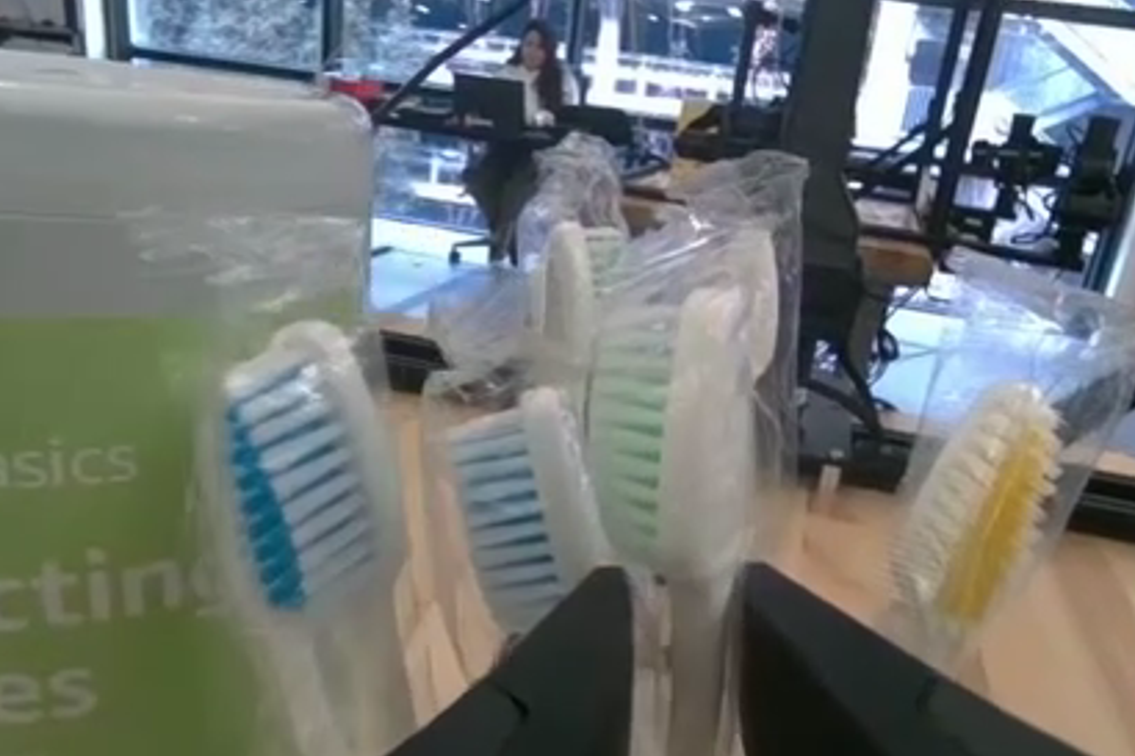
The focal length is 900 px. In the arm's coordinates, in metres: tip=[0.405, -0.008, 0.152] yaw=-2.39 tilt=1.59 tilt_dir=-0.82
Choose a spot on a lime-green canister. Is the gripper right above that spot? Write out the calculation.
Lime-green canister: at (20, 463)
Going straight down, the gripper lands at: (689, 599)
Gap right in the picture ≈ -0.094 m
Gap up in the picture ≈ 0.021 m
Picture right, in the arm's axes = (cos(yaw), sin(yaw)) = (cos(-2.39), sin(-2.39)) = (-0.731, -0.683)
Picture up, in the arm's axes = (-sin(yaw), cos(yaw)) = (0.683, -0.731)
Move = gap right × picture right + gap up × picture up = -0.094 × (-0.731, -0.683) + 0.021 × (0.683, -0.731) = (0.083, 0.049) m
Goal = tip + move = (0.405, -0.008) + (0.083, 0.049) = (0.488, 0.041) m
Distance to move = √(0.083² + 0.049²) = 0.096 m
Lined up (within 0.02 m)? 0.096 ≥ 0.02, so no
